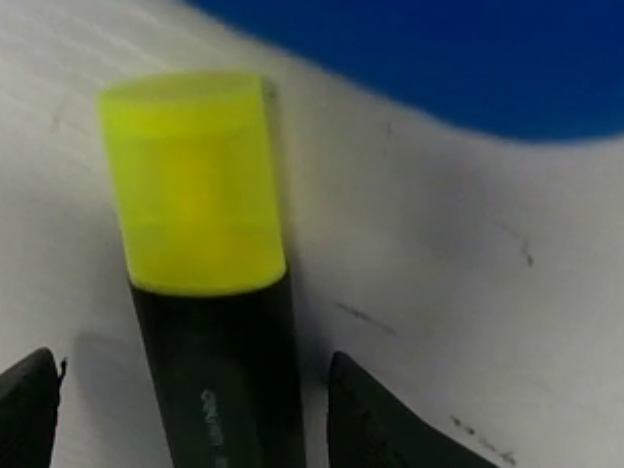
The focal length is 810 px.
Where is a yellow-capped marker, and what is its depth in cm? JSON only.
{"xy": [189, 152], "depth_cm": 12.0}
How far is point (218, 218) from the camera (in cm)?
12.4
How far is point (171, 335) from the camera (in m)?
0.133
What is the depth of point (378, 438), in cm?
10.4
